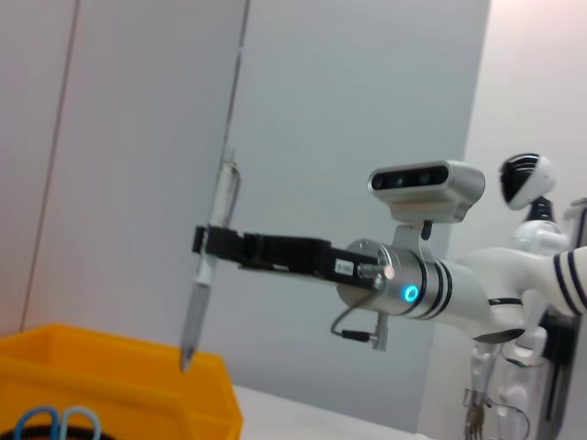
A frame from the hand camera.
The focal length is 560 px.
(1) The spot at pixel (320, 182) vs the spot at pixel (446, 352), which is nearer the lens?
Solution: spot at pixel (320, 182)
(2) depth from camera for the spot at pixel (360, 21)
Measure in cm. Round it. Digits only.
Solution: 90
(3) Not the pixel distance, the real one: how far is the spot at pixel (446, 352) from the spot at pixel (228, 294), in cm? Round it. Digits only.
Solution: 184
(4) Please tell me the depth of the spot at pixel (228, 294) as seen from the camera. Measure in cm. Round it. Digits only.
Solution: 92
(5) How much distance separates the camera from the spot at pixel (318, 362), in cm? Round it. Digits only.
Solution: 91
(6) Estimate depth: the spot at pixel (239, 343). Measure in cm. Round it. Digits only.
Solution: 92
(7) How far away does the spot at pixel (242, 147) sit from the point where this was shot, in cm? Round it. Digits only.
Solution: 92
